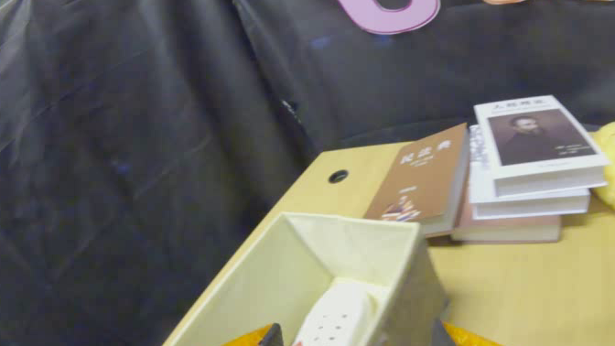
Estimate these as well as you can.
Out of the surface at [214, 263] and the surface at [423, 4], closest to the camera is the surface at [423, 4].
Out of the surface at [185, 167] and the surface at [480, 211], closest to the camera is the surface at [480, 211].
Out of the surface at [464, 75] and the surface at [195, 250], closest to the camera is the surface at [464, 75].
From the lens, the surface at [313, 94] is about 93 centimeters away.
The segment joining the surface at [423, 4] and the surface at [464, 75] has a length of 24 centimeters.
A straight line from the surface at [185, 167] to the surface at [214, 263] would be 31 centimeters long.
